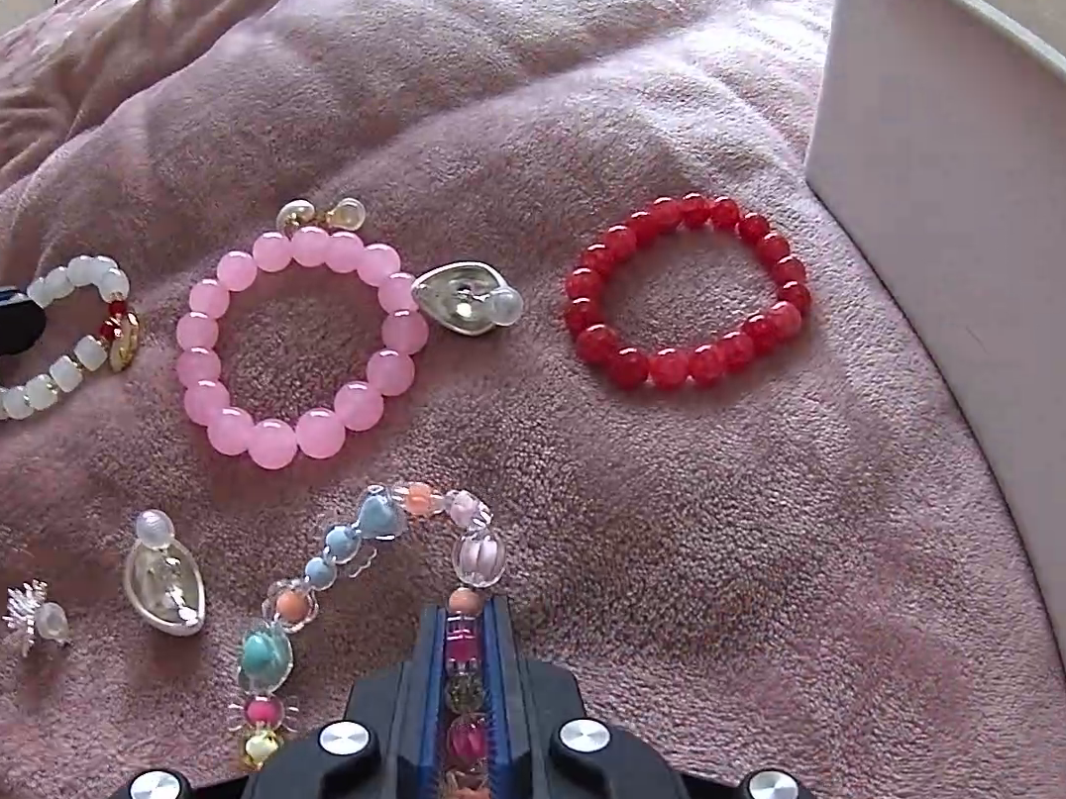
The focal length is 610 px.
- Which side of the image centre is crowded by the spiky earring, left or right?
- Left.
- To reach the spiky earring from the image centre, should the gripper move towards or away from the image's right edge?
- Away from.
